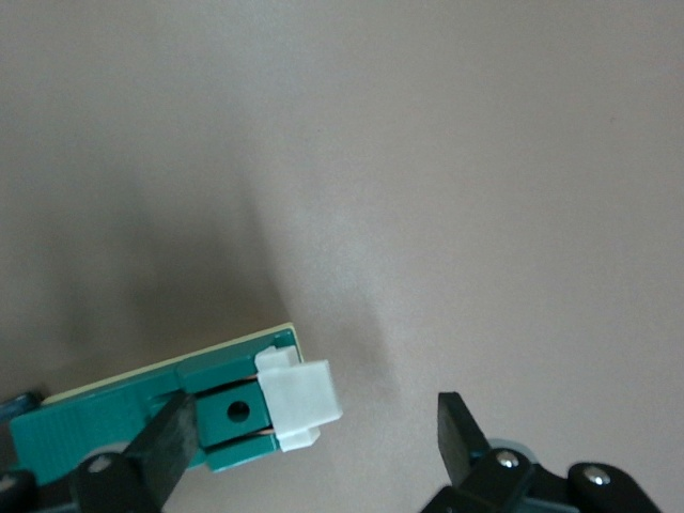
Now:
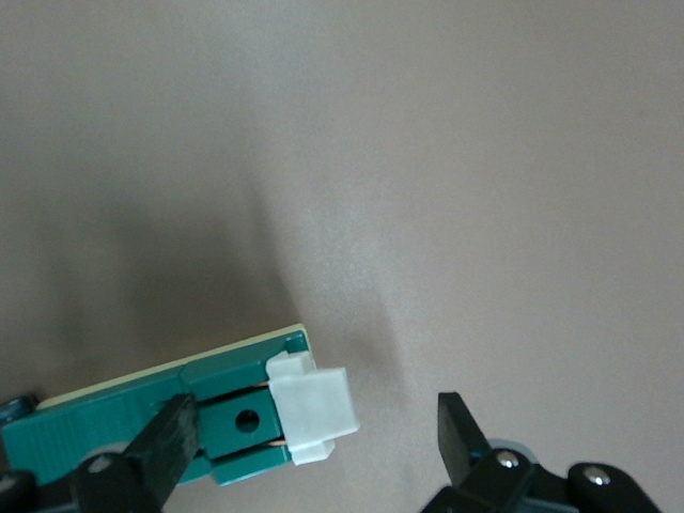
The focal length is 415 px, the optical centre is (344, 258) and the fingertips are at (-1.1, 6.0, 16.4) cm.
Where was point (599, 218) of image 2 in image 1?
[574, 221]
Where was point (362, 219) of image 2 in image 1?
[347, 223]
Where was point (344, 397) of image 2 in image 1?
[327, 386]
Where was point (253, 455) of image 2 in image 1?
[244, 443]
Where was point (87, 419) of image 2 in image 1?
[89, 412]
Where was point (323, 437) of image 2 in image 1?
[308, 425]
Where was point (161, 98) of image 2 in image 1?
[157, 112]
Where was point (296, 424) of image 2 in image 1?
[283, 414]
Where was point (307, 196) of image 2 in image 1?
[295, 202]
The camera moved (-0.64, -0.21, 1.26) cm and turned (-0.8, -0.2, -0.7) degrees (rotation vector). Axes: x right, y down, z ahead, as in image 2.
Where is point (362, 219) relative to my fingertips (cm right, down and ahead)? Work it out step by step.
Same point in image 1: (347, 223)
Lens distortion: small, but the shift is too small to rely on once the turn is undone
Estimated depth ≈ 20.9 cm
Right of the camera = (x - centre x) × depth / focal length = (362 - 344) × 20.9 / 415 = 0.9 cm
Down from the camera = (y - centre y) × depth / focal length = (219 - 258) × 20.9 / 415 = -2.0 cm
From the fingertips = (right, down, depth) - fingertips = (0.9, -2.0, 20.9) - (-1.1, 6.0, 16.4) = (2.0, -8.0, 4.5) cm
Between the fingers? no
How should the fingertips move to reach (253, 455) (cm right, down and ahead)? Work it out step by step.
Same point in image 1: (244, 443)
Lens distortion: small
Without the rotation = (244, 443) rotated by (0.8, 0.2, 0.7) degrees = (244, 435)
Parallax in y = 435 - 455 = -20 px
Pixels from centre = 435 - 258 = 177 px
Depth = (focal length × move down - pixels from centre × move ahead) / parallax = (415 × (-0.21) - 177 × 1.26) / (-20) = (-87.15 - 223.02) / (-20) = -310.17 / (-20) = 15.5 cm
Right of the camera = (x - centre x) × depth / focal length = (253 - 344) × 15.5 / 415 = -3.4 cm
Down from the camera = (y - centre y) × depth / focal length = (455 - 258) × 15.5 / 415 = 7.4 cm
From the fingertips = (right, down, depth) - fingertips = (-3.4, 7.4, 15.5) - (-1.1, 6.0, 16.4) = (-2.3, 1.4, -0.9) cm
Between the fingers? maybe
